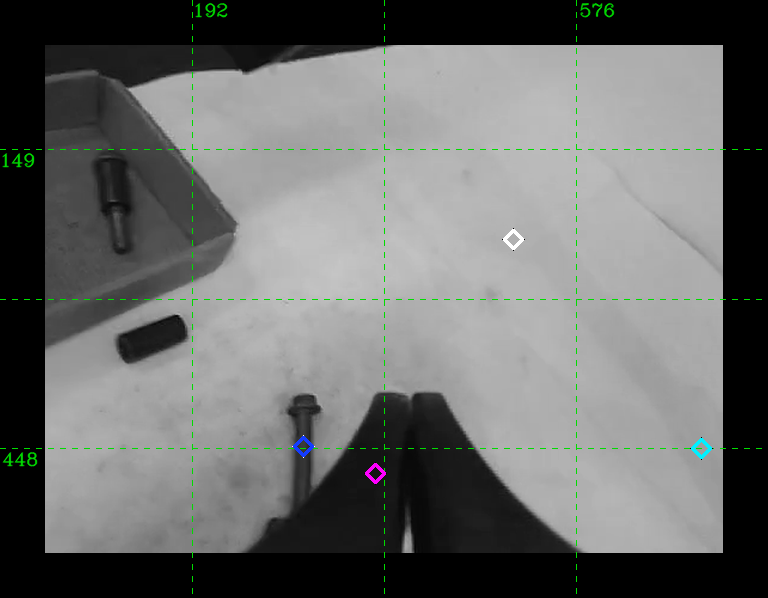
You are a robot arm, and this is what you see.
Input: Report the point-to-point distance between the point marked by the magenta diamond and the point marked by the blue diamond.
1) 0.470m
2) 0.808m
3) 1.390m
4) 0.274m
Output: 4
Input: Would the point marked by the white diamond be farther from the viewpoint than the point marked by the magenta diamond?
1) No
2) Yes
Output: 2
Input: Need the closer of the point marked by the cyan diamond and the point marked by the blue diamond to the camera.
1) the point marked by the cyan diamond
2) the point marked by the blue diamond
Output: 2
